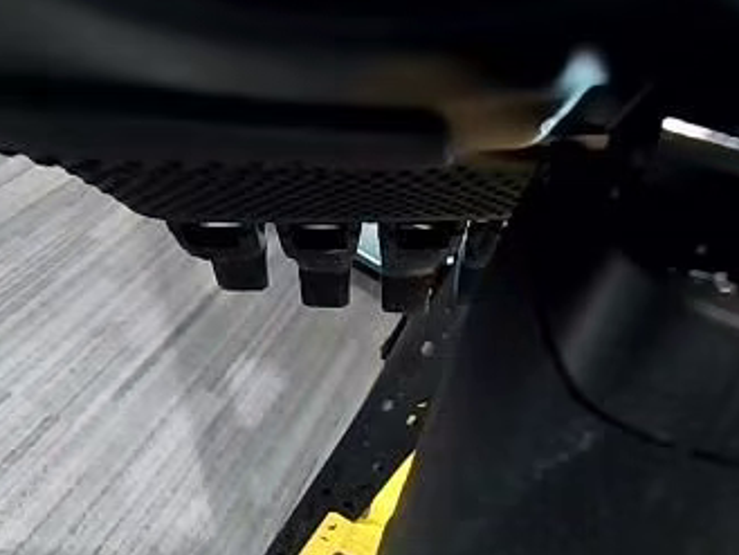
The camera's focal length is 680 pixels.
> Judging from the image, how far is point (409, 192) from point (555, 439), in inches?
1.3in
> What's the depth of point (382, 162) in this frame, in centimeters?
6.5cm
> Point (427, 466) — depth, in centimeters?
7.4cm
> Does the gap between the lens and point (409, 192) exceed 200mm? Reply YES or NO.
NO
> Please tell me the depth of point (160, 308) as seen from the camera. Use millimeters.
838mm
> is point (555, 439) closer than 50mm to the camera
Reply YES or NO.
NO
